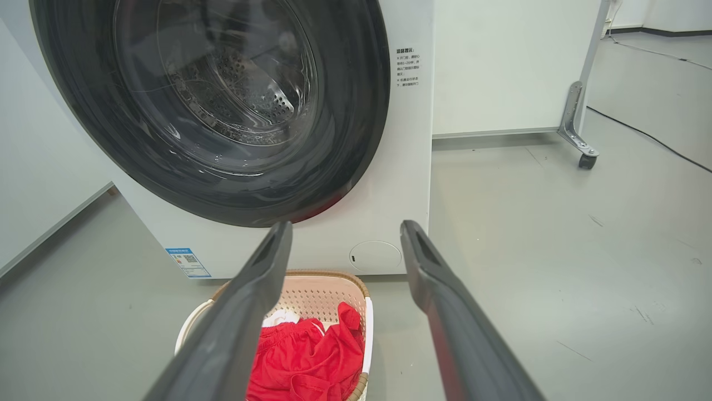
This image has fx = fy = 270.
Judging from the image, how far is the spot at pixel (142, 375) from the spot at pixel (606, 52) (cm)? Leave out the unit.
300.8
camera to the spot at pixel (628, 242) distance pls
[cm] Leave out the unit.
63.1
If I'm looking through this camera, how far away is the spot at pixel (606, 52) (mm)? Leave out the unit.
1864
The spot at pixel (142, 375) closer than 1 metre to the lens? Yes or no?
Yes
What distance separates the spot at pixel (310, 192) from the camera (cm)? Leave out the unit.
46.8
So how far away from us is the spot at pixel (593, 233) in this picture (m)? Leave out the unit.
0.670
